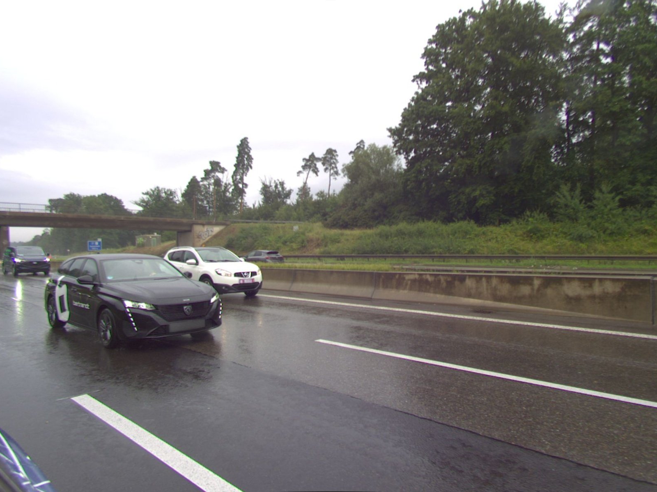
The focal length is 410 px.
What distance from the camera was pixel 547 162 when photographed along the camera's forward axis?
38929mm

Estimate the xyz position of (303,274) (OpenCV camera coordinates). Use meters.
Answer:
(-0.85, 0.93, 14.02)

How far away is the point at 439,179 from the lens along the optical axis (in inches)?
1914

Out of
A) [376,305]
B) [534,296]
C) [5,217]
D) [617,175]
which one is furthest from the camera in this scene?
[5,217]

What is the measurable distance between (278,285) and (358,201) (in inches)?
1770

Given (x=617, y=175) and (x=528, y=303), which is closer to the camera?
(x=528, y=303)

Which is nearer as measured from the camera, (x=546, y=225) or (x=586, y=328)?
(x=586, y=328)

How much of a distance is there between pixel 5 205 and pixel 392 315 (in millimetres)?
56041

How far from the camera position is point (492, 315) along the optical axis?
9.46 metres

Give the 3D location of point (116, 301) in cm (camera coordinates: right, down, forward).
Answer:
(-331, 85, 646)

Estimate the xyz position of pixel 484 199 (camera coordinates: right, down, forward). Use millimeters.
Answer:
(16103, -4598, 41884)

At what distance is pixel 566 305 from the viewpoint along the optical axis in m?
8.59

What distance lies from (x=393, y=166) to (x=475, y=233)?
22890 millimetres

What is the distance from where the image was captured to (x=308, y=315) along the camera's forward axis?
14.0m

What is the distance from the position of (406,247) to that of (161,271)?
113 ft

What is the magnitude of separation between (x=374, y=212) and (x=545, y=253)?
1187 inches

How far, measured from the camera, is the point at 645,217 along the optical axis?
29821mm

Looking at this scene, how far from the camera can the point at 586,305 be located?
8.34 m

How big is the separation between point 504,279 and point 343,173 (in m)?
55.7

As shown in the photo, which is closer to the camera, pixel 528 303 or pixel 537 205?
pixel 528 303

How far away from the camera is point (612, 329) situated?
8027mm

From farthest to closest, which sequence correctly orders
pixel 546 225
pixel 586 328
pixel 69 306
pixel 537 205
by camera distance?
pixel 537 205
pixel 546 225
pixel 586 328
pixel 69 306

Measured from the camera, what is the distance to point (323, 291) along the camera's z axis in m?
13.2
